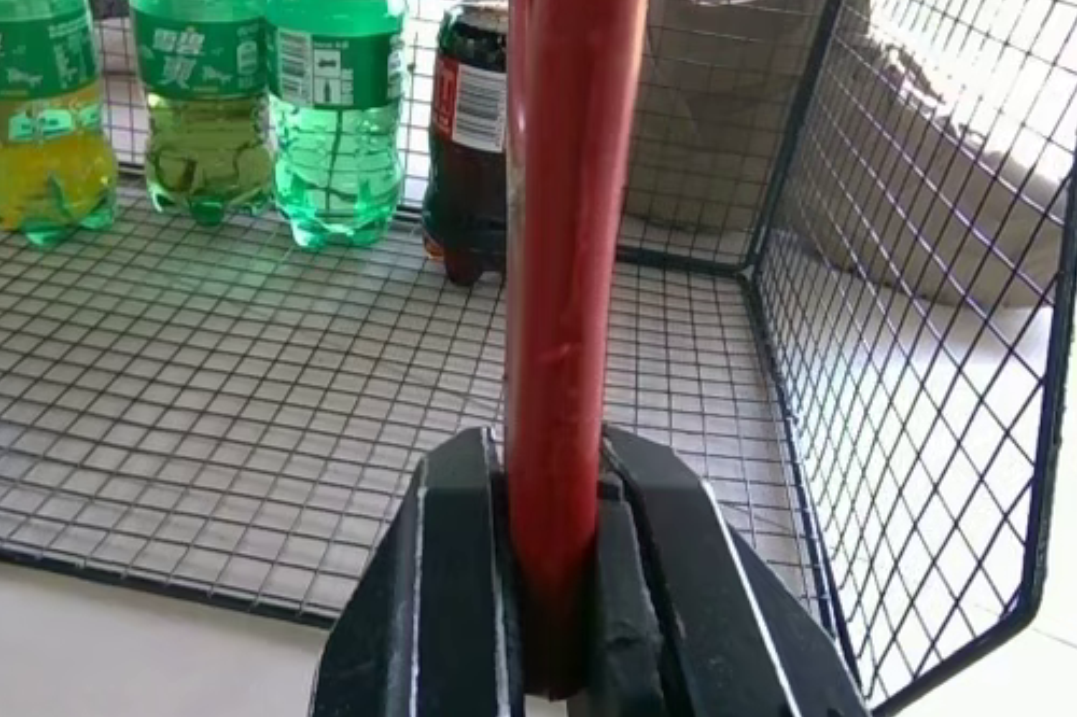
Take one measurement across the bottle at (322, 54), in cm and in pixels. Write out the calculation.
Physical span ≈ 5.3 cm
Edge pixels: (268, 54), (401, 54)
Span in the image = 401 - 268 = 133 px
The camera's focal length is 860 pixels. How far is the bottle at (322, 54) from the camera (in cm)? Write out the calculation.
Distance from the camera = focal length · physical span / span in the image = 860 · 5.3 / 133 = 34.3 cm
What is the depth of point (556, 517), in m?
0.067
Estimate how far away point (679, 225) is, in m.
0.406
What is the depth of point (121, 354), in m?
0.306
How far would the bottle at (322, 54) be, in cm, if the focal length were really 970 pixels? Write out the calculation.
Distance from the camera = focal length · physical span / span in the image = 970 · 5.3 / 133 = 38.7 cm
